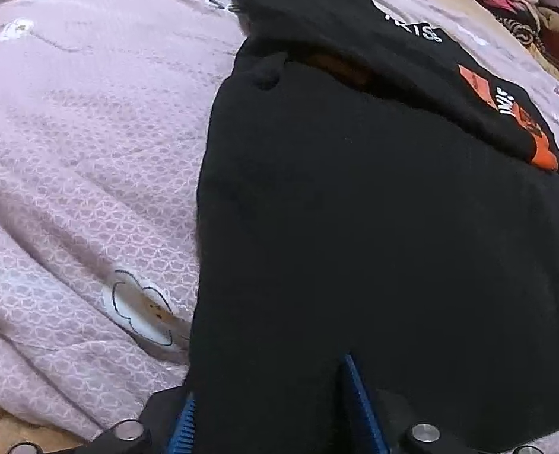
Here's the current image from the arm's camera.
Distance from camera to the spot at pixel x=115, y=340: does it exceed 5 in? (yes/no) no
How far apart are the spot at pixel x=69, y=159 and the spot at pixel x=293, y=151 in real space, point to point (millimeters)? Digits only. 98
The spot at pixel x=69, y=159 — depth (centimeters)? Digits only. 13.5
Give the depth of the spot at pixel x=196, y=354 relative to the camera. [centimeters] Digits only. 10.0
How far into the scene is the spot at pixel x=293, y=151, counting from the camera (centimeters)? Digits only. 16.0
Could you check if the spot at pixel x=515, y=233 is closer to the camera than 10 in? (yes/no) yes
